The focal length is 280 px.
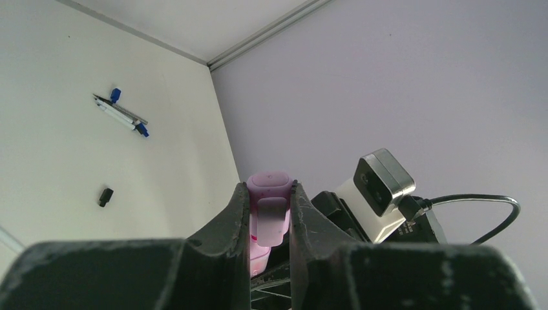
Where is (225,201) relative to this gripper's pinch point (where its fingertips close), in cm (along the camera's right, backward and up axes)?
(-14.1, -64.9, -11.4)

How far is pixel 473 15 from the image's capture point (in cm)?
67.0

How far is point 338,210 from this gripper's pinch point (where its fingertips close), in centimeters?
10.0

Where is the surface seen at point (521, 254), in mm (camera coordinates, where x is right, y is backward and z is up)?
(562, -629, -225)

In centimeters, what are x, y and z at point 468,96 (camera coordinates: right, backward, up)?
(47.4, -67.6, 14.6)

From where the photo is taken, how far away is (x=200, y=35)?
2.738 ft

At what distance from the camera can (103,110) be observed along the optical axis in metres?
0.56

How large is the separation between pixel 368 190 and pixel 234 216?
158 millimetres

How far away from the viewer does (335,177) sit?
81.9 cm

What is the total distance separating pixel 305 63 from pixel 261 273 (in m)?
0.76

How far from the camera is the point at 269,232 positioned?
5.79 inches

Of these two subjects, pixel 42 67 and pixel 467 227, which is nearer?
pixel 42 67

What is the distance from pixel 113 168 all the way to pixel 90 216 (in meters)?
0.10

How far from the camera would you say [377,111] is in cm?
76.9

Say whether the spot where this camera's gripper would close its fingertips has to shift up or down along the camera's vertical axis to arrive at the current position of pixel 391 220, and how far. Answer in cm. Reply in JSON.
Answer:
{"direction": "down", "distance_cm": 3.5}

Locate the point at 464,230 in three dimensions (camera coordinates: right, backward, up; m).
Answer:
(0.467, -0.678, -0.184)

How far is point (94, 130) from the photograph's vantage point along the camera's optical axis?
52.7 centimetres

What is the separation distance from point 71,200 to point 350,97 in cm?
69.6

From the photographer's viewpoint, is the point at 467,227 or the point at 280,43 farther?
the point at 280,43

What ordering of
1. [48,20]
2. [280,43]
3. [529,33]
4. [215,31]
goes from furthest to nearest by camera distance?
1. [280,43]
2. [215,31]
3. [529,33]
4. [48,20]

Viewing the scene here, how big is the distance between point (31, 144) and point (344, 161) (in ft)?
2.28

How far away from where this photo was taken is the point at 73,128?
0.49 meters

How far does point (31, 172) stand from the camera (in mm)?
419

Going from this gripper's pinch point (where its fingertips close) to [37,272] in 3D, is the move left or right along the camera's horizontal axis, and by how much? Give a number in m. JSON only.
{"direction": "left", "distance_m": 0.026}

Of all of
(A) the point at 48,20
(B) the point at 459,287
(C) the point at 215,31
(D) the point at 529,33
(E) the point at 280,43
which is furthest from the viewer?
(E) the point at 280,43

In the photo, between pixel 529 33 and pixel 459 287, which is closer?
pixel 459 287

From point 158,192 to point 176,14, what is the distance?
0.46m
